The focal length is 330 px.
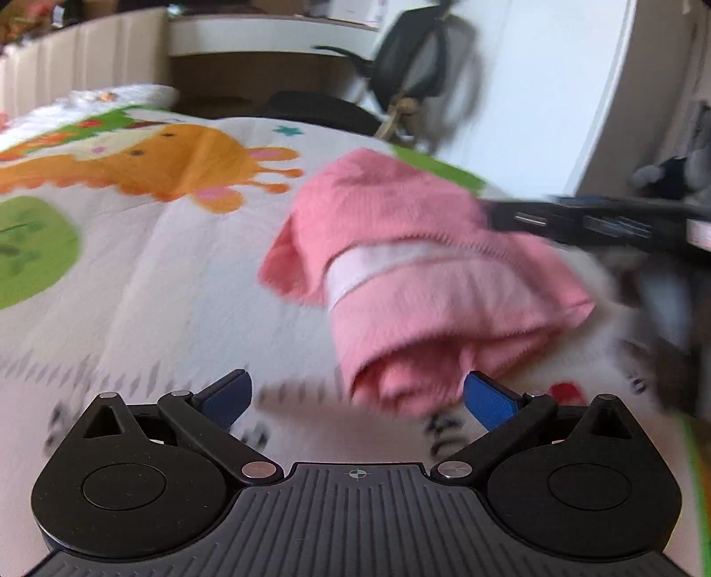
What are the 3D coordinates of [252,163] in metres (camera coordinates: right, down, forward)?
(-0.118, -0.148, 0.328)

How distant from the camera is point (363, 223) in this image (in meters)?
0.167

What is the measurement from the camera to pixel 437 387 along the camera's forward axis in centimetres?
14.6

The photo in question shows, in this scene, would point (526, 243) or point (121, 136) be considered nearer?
point (526, 243)

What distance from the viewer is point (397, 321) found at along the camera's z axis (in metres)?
0.133

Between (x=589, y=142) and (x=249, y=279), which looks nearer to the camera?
(x=249, y=279)

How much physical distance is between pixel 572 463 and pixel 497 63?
3.316 feet

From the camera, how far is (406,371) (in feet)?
0.447

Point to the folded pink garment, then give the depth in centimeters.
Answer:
[427, 275], 14.5 centimeters

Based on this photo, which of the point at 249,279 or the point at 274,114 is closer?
the point at 249,279

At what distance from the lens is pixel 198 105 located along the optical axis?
125.7cm

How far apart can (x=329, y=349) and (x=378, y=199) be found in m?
0.088

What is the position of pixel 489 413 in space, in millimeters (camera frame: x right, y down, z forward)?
(48, 43, 112)

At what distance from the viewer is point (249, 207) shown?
0.262m

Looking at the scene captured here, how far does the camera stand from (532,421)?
7.7 cm

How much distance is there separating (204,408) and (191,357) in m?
0.068

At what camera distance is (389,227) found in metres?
0.164

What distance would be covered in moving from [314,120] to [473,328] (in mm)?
914
